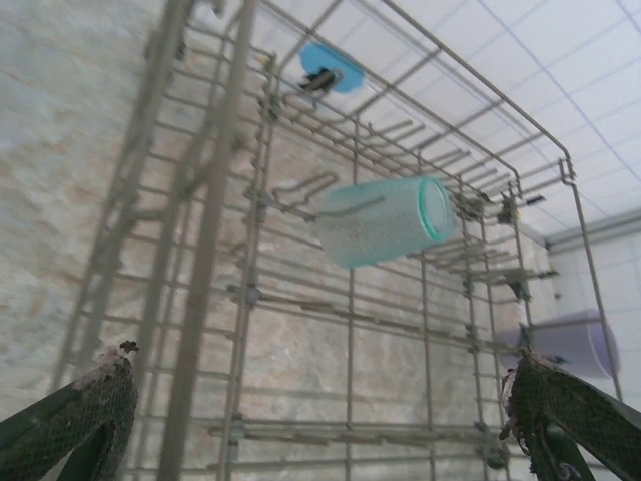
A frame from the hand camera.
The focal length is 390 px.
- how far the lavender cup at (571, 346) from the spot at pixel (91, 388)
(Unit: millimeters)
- approx 553 mm
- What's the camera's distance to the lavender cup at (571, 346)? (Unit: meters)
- The lavender cup at (571, 346) sits about 0.48 m away.
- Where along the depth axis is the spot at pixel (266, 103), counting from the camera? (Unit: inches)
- Close to 17 in.
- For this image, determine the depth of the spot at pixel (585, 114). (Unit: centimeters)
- Maybe 52 cm.
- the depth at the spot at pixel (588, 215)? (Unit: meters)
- The depth is 0.75 m.
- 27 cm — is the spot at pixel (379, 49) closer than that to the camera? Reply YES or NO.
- NO
